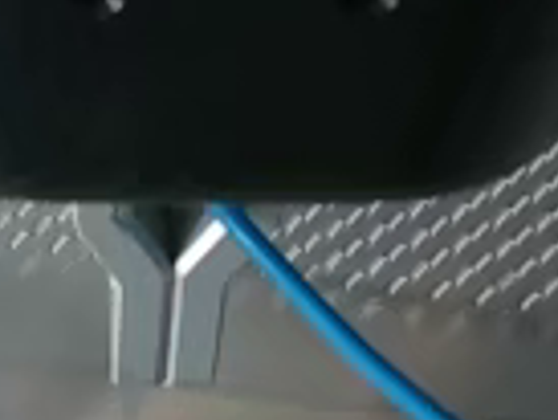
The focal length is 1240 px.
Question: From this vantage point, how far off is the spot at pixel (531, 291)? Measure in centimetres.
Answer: 60.3 cm

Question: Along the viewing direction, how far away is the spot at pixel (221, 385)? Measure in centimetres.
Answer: 54.4 cm

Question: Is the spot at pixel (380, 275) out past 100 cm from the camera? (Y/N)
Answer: N

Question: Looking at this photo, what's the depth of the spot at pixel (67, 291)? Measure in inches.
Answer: 22.3 in

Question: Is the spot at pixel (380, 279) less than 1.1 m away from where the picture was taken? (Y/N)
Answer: Y

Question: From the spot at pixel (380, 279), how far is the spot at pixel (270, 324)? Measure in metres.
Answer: 0.060 m

